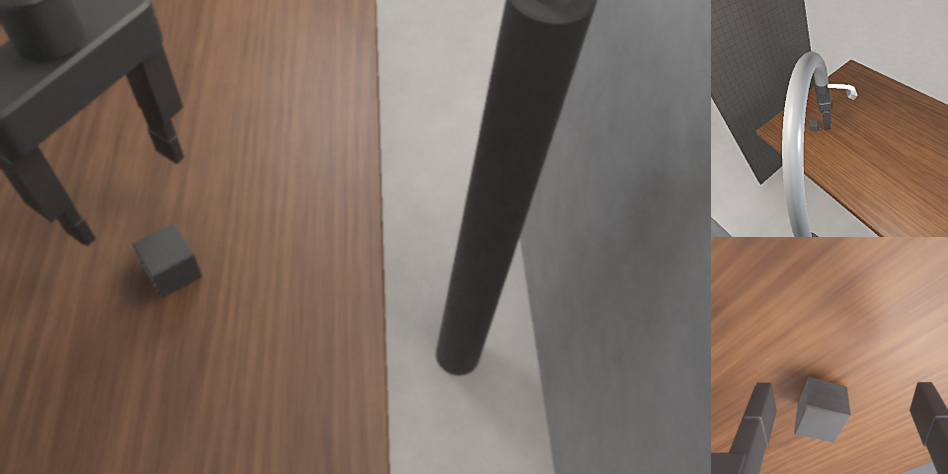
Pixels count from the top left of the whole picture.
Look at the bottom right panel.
is it lined up with the cube at x=822, y=410 within 2 inches or not
(yes/no)
Yes
How far away from the viewer does the cube at x=822, y=410 sit in inches?
6.9
